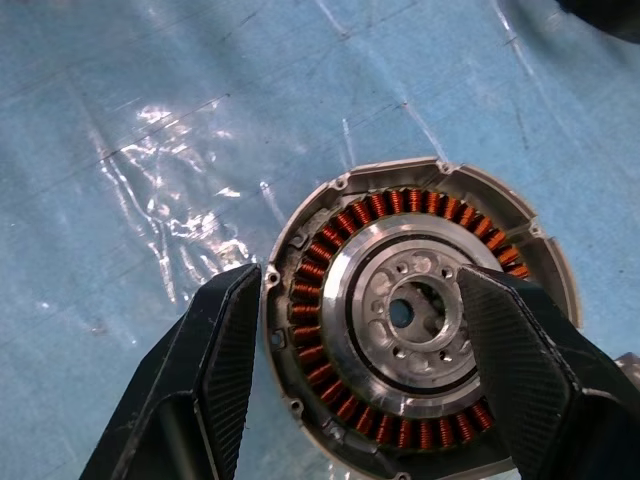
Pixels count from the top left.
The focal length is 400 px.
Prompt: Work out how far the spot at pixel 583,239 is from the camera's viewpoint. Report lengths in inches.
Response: approximately 6.3 in

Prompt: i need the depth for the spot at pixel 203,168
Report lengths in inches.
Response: approximately 5.6 in

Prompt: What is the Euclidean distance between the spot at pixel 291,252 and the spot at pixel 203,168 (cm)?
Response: approximately 4.7 cm

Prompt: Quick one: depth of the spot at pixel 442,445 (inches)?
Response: approximately 4.4 in

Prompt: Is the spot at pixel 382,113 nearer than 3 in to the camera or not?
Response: no

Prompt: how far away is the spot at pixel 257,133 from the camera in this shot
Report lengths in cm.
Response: approximately 14.8 cm

